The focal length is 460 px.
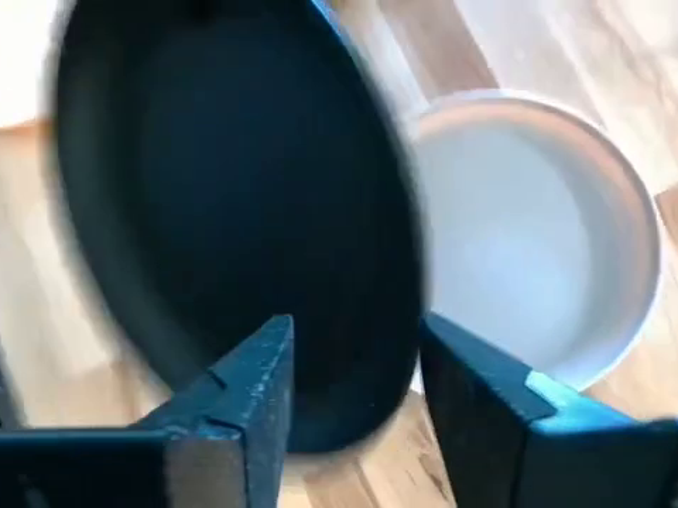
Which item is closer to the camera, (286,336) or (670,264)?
(286,336)

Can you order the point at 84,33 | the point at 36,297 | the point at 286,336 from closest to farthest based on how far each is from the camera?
the point at 286,336 < the point at 84,33 < the point at 36,297

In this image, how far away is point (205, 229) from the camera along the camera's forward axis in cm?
18.1

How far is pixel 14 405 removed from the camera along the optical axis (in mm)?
320

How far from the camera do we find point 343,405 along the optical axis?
0.15 m

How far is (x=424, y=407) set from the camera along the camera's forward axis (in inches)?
11.37

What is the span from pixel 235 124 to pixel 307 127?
3.1 centimetres

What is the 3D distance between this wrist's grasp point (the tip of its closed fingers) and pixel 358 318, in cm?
3.6

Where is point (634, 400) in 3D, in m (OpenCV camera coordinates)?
(0.173, 0.086, 0.274)

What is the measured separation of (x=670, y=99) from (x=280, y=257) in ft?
0.88

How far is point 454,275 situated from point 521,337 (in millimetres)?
54

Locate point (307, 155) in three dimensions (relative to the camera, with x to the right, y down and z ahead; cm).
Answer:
(-1.0, -3.1, 14.5)

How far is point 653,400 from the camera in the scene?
273mm

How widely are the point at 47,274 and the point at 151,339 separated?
185 mm

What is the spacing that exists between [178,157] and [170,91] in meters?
0.03

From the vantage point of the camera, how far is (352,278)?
144 millimetres

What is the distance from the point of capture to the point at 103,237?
7.88 inches

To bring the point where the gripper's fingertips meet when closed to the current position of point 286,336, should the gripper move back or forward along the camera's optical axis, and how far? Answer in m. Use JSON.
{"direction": "back", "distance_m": 0.019}

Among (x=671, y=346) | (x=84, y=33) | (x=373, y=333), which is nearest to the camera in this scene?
(x=373, y=333)

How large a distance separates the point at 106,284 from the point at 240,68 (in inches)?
4.73

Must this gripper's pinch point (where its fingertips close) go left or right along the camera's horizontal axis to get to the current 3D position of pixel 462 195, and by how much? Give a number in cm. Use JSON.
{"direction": "right", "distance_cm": 7.3}

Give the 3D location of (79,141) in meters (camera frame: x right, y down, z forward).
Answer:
(-0.108, -0.047, 0.184)

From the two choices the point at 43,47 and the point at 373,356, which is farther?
the point at 43,47

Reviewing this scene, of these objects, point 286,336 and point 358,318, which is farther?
point 358,318

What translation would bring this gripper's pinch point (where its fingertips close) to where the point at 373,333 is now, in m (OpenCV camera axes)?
(0.006, 0.006, 0.031)

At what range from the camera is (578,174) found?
0.933 feet

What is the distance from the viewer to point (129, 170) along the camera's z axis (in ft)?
0.62
